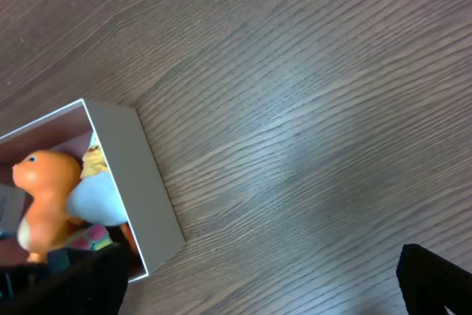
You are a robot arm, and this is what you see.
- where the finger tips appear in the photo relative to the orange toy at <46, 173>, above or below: below
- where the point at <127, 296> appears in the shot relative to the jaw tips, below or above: below
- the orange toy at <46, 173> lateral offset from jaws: 25 cm left
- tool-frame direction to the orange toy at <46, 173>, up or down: down
